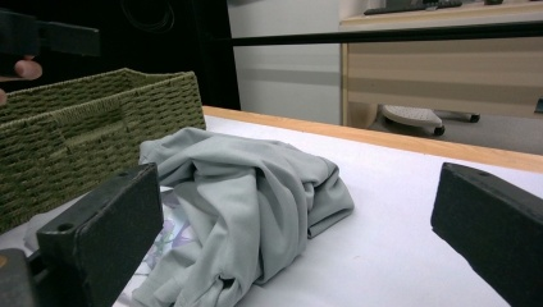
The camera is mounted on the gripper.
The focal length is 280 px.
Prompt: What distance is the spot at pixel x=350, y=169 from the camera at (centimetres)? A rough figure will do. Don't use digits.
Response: thirty-seven centimetres

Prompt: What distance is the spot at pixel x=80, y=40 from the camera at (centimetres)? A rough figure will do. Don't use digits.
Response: twenty-one centimetres

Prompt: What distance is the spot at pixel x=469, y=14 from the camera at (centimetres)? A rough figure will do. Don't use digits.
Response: one hundred three centimetres

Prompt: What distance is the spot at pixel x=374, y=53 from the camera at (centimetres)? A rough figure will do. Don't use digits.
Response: one hundred thirty-one centimetres

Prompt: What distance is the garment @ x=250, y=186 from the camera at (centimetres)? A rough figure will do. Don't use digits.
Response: twenty-one centimetres

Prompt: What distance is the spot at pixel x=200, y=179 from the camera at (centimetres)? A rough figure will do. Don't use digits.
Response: twenty-five centimetres

